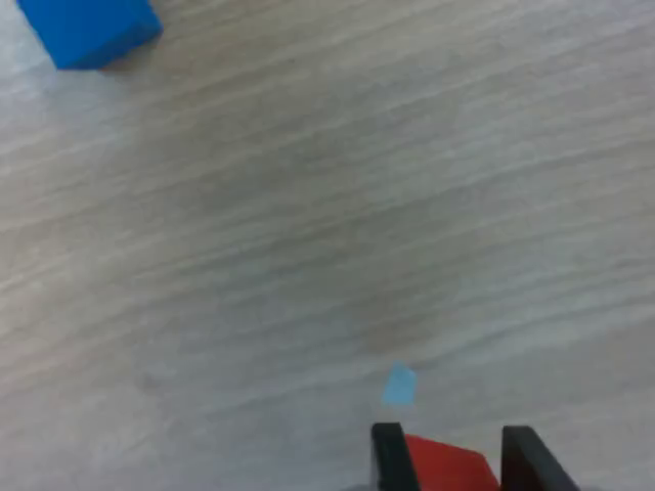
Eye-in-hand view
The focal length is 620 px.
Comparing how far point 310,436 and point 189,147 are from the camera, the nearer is point 189,147.
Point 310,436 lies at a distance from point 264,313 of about 5 cm.
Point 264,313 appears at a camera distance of 21 cm.
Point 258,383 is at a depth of 22 cm.
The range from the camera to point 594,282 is 21 cm.
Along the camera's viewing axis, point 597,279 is 21 cm out.
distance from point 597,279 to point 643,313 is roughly 2 cm
